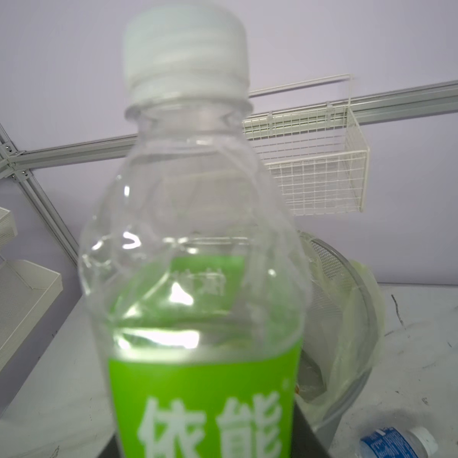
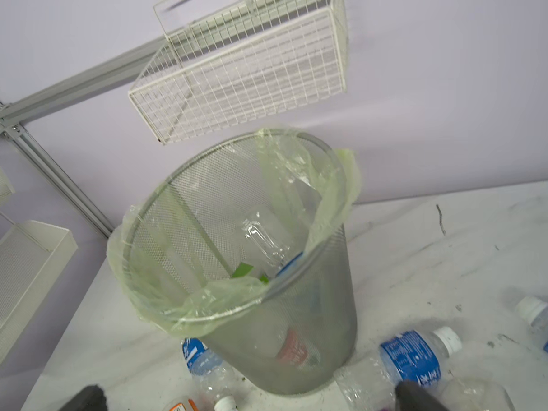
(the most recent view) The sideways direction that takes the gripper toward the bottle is right.
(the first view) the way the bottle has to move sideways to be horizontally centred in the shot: left.
